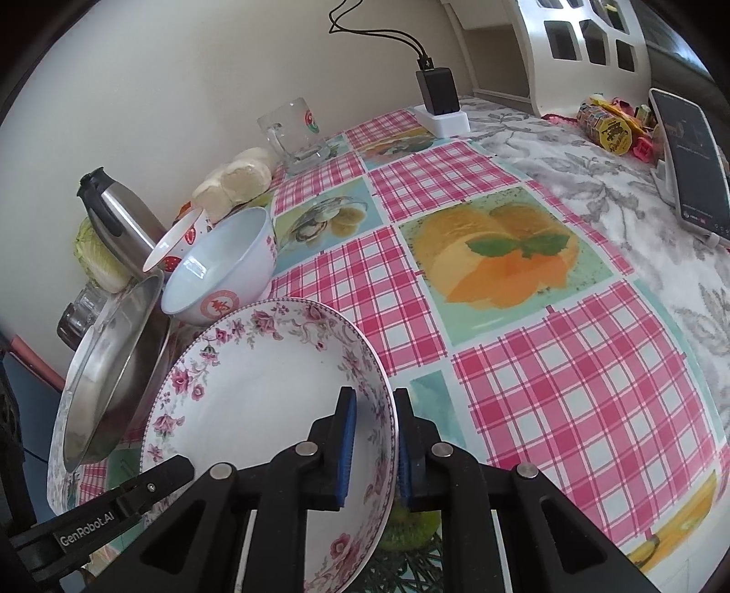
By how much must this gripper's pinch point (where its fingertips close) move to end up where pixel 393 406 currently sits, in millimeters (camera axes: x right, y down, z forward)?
(7, -6, -32)

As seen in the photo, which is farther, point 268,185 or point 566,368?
point 268,185

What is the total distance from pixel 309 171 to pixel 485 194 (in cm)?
28.2

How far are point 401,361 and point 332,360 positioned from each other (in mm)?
35

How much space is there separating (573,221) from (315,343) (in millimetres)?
192

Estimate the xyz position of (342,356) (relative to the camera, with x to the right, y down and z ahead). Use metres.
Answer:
(-0.013, 0.017, 0.135)

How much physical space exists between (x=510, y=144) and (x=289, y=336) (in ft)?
0.982

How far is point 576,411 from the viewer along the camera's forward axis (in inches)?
3.65

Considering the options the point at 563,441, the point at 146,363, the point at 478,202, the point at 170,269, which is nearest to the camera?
the point at 563,441

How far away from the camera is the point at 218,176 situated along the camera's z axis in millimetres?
372

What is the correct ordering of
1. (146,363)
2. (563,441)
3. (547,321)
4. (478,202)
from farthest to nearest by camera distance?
(478,202) → (146,363) → (547,321) → (563,441)

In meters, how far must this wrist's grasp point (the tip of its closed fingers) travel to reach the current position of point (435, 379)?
0.032

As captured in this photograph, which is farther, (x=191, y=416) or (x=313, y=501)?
(x=191, y=416)

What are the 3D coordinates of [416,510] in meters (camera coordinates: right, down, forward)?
(0.013, 0.051, 0.063)

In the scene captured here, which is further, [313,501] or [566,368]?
[566,368]

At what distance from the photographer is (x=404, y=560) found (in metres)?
0.083

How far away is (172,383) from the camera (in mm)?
159

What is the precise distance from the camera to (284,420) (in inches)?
5.48

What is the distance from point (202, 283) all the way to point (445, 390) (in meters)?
0.217

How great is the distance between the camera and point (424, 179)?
0.240 metres

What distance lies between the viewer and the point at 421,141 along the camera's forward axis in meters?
0.303

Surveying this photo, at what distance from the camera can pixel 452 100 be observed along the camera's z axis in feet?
0.865

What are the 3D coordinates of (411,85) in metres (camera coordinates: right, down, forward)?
(0.091, -0.516, 0.444)

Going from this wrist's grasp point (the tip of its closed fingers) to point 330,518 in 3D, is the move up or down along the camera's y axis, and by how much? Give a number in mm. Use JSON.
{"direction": "down", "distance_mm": 46}

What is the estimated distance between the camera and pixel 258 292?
7.24 inches

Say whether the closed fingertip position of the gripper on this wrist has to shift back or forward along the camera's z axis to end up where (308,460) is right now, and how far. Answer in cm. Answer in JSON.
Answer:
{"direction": "back", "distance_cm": 5.9}

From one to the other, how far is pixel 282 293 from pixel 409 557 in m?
0.196
